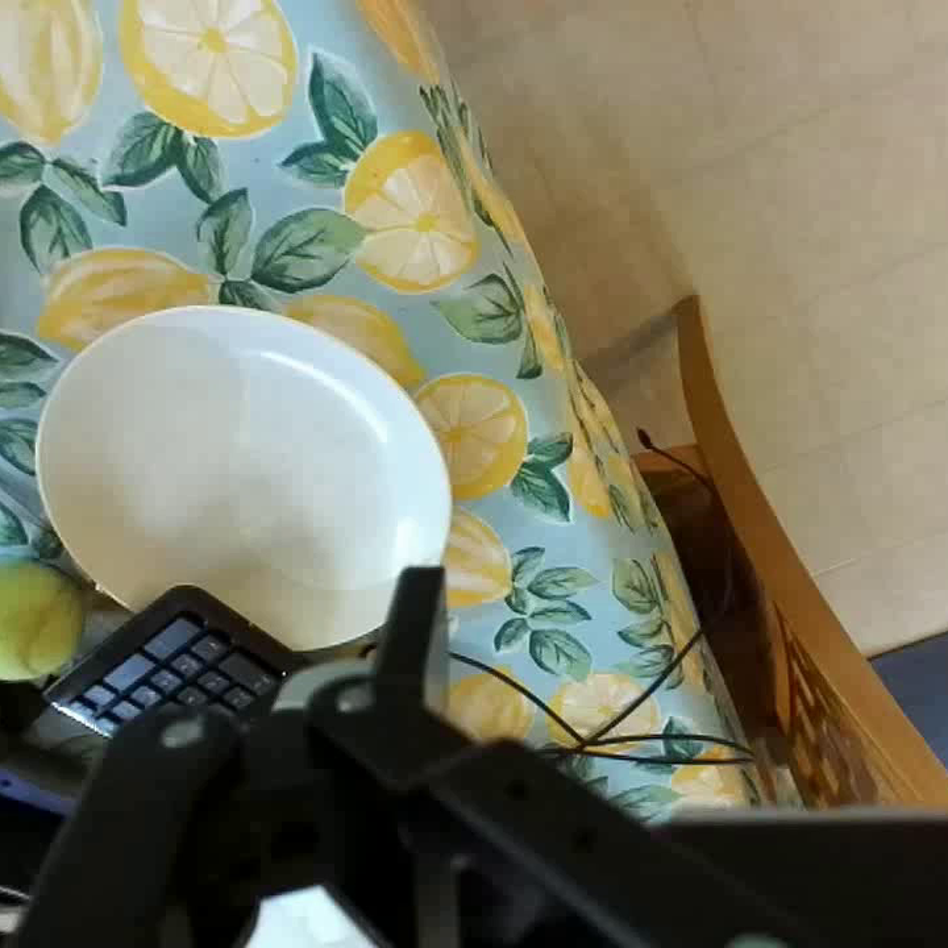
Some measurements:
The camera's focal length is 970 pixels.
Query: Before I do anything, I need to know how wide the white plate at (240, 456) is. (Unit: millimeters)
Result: 218 mm.
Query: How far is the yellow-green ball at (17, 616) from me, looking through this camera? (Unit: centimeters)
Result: 51.9 cm.
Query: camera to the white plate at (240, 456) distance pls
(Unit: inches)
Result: 20.9 in.
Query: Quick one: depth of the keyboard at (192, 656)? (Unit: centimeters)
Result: 56.3 cm.
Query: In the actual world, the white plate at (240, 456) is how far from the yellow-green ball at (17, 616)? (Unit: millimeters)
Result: 145 mm.
